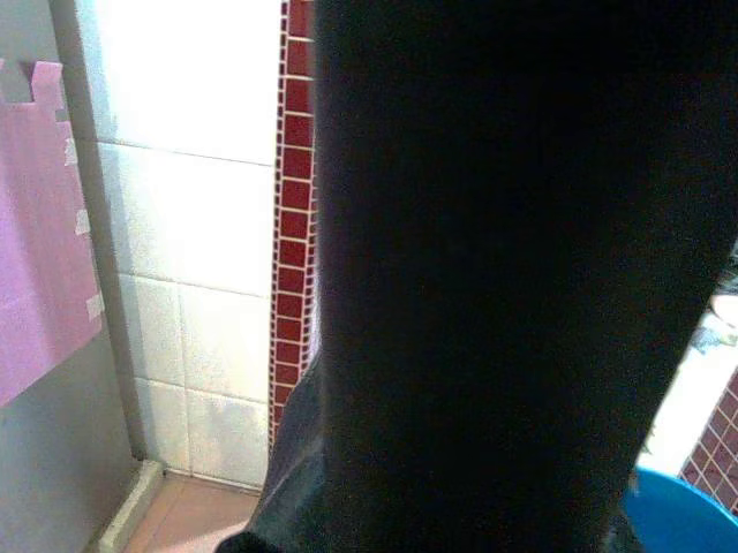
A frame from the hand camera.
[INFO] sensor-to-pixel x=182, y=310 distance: 82.9 centimetres
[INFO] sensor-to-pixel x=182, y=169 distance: 71.8 centimetres
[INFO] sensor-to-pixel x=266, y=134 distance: 67.2 centimetres
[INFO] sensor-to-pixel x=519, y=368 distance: 6.2 centimetres
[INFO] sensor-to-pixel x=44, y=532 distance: 68.4 centimetres
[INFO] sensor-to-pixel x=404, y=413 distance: 6.7 centimetres
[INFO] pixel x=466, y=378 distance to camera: 6.4 centimetres
